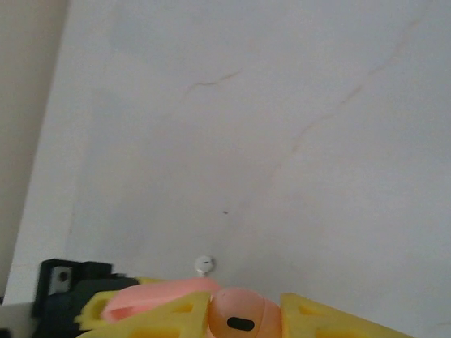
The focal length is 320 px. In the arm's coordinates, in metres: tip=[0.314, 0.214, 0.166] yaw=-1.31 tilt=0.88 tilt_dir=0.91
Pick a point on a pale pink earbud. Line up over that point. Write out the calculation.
Pale pink earbud: at (242, 316)
Spot straight below the gripper: (247, 308)
Gap right in the picture ≈ 0.006 m
Gap up in the picture ≈ -0.001 m
Picture right, in the arm's axes = (cos(yaw), sin(yaw)) = (cos(-1.31), sin(-1.31)) = (0.258, -0.966)
Picture up, in the arm's axes = (-sin(yaw), cos(yaw)) = (0.966, 0.258)
Move = gap right · picture right + gap up · picture up = 0.006 · (0.258, -0.966) + (-0.001) · (0.966, 0.258) = (0.001, -0.006) m
Target = tip + move = (0.314, 0.214) + (0.001, -0.006) = (0.315, 0.208) m
Length of the move = √(0.001² + (-0.006)²) = 0.006 m
Lined up before moving (within 0.02 m)? 0.006 < 0.02, so yes
